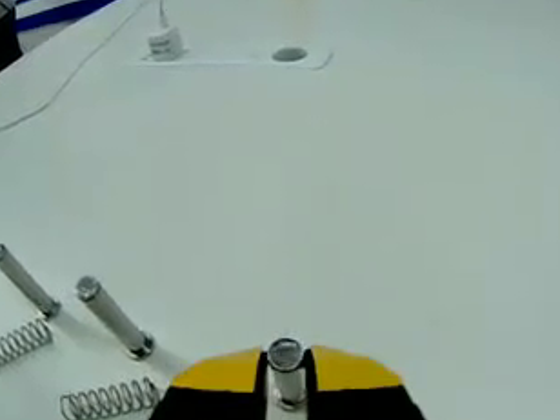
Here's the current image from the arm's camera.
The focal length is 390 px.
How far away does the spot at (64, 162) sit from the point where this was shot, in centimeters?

32.2 cm

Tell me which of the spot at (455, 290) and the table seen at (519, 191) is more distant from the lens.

the table seen at (519, 191)

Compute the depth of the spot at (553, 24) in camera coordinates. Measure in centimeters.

43.2 cm

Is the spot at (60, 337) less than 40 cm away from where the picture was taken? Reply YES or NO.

YES

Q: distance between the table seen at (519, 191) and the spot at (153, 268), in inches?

9.5 in

